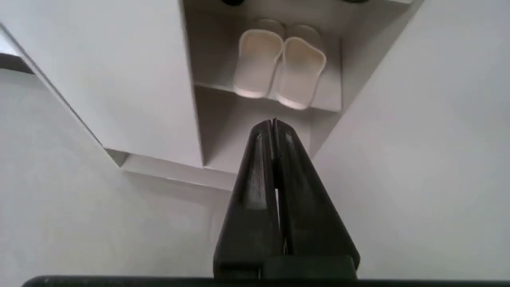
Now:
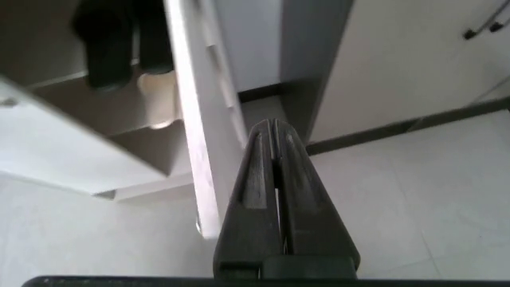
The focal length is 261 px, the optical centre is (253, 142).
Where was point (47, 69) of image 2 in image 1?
out of view
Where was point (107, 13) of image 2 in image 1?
out of view
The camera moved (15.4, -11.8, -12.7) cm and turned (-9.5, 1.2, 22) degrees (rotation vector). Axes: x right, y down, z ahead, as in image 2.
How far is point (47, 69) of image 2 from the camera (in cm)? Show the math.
Same point in image 1: out of view, so can't triangulate
Estimated depth ≈ 46.9 cm
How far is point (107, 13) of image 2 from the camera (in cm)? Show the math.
Same point in image 1: out of view, so can't triangulate
Estimated depth ≈ 45.4 cm
